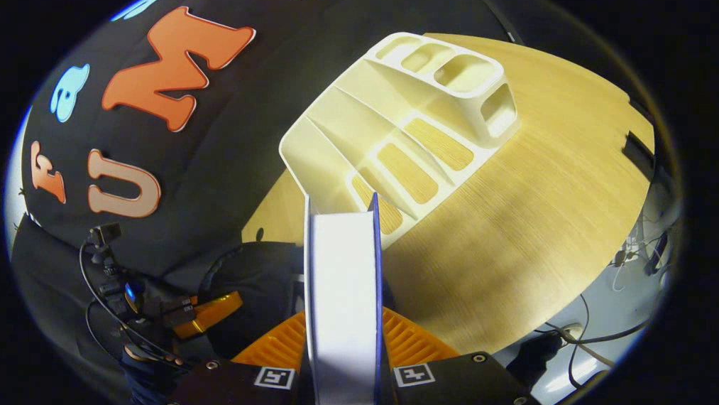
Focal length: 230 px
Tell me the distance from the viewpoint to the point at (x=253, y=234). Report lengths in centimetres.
Estimated at 74.7 cm.
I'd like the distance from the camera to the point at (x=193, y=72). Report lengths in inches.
Its depth is about 13.0 in.
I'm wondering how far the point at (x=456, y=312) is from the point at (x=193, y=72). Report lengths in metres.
approx 0.736 m
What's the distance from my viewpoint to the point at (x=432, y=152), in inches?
That's 15.8 in.
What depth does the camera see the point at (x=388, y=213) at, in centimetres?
Roughly 41.2 cm.
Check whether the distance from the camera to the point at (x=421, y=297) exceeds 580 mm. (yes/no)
No
